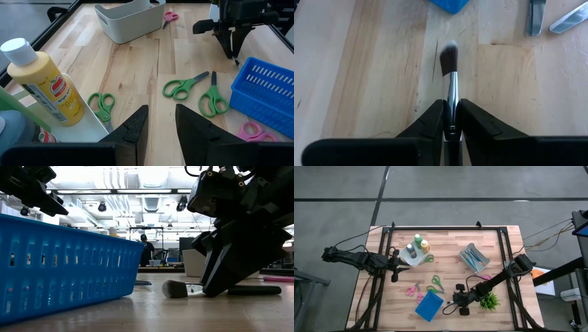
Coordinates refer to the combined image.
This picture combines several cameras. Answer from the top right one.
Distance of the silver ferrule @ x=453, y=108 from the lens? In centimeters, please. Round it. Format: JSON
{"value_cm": 9}
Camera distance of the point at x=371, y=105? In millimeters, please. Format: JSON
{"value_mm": 105}
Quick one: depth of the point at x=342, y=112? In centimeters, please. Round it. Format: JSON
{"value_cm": 11}
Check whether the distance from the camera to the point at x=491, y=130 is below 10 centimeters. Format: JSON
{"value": true}
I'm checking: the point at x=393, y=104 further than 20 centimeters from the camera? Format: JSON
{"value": false}
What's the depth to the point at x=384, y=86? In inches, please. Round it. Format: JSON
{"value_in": 4}
